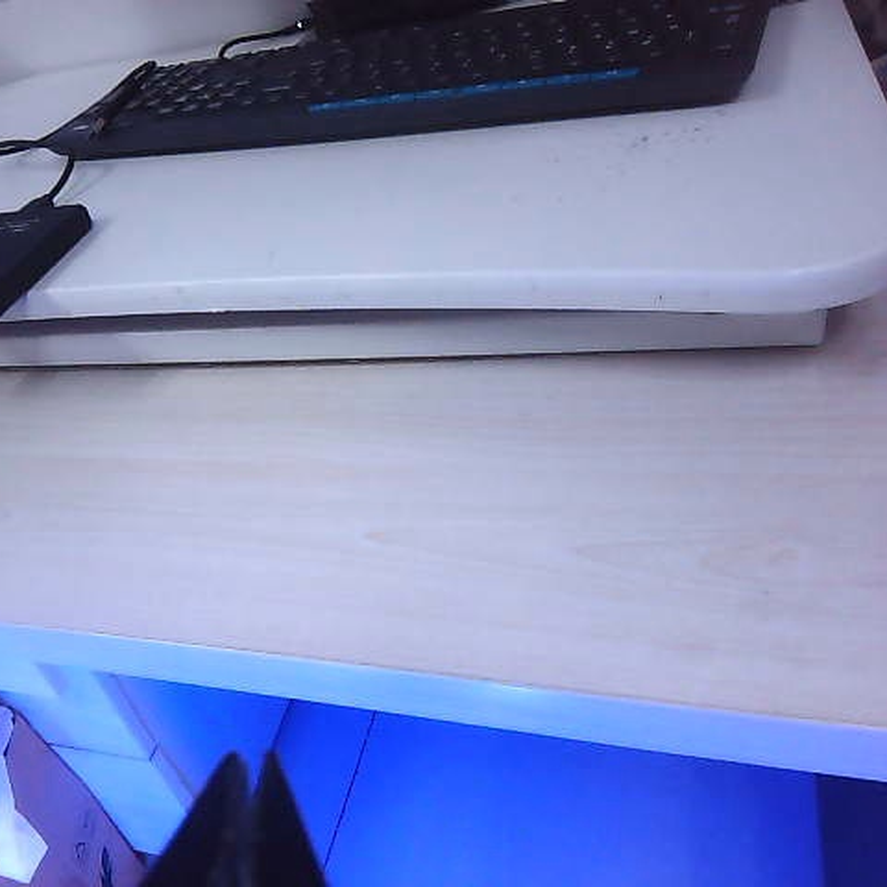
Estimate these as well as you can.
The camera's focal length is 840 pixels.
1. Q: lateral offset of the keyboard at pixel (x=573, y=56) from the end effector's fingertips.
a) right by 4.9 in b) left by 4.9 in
a
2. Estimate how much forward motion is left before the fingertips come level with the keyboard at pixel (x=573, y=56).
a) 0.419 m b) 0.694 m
a
